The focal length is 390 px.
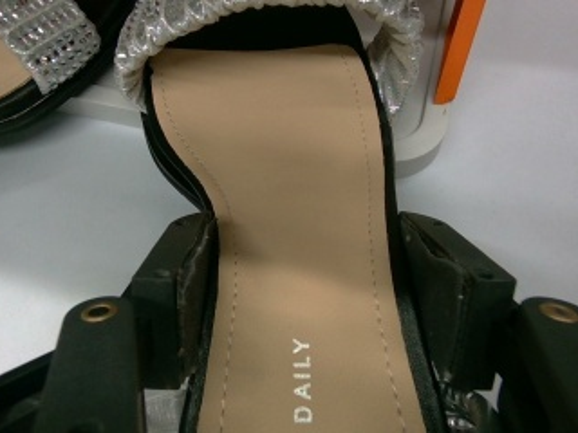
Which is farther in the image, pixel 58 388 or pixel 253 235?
pixel 253 235

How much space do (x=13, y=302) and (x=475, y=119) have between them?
19.1cm

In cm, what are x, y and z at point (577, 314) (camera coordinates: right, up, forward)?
(4.7, -1.6, 6.6)

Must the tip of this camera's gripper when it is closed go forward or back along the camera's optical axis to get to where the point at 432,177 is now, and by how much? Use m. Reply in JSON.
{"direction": "forward", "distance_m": 0.038}

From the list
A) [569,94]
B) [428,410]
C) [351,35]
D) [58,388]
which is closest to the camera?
[58,388]

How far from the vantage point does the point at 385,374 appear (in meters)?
0.076

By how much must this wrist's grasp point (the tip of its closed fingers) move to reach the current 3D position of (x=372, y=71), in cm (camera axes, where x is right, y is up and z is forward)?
(2.4, 5.5, 1.9)

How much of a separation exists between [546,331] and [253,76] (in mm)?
109

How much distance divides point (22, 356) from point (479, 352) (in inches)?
5.56

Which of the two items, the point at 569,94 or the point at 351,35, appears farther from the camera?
the point at 569,94

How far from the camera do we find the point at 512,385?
6.7 centimetres

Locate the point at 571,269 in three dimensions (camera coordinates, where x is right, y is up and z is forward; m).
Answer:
(0.093, -0.018, 0.133)

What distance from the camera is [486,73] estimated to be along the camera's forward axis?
170mm

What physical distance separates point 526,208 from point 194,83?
0.408 ft

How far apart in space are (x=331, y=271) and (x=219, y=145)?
0.051 meters

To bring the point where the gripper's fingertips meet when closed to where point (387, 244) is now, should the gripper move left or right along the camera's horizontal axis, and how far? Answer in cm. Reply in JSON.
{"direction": "right", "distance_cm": 2.0}

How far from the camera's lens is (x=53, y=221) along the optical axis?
0.501ft

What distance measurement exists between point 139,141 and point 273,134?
8.0 cm

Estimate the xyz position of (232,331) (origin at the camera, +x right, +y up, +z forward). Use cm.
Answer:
(-1.2, -2.4, 8.1)

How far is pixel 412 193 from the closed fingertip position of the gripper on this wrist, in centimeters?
5.7

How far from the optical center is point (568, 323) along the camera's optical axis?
6.4 centimetres

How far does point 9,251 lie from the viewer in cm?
14.8

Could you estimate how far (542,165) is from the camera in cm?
15.0

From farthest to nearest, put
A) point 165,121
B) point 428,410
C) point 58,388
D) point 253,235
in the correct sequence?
point 165,121
point 253,235
point 428,410
point 58,388

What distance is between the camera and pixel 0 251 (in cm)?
14.8

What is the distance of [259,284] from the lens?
8.8 cm

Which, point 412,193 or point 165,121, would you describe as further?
point 412,193
